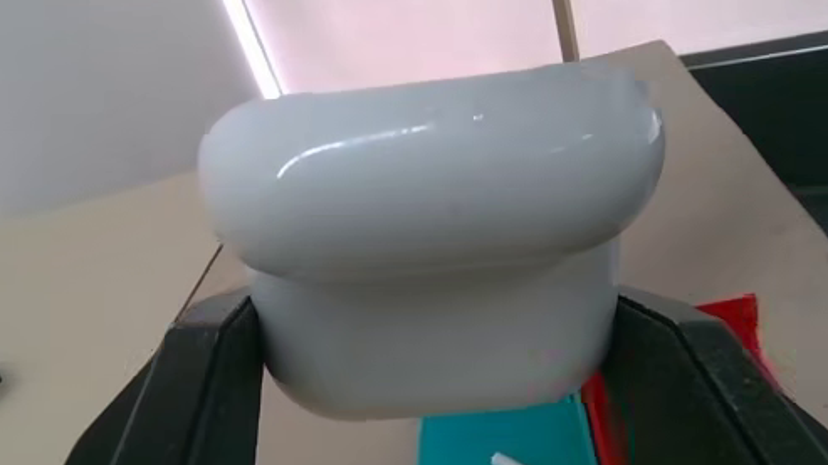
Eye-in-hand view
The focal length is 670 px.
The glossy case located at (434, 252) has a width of 1.7 inches.
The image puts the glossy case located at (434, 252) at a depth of 2.8 inches.
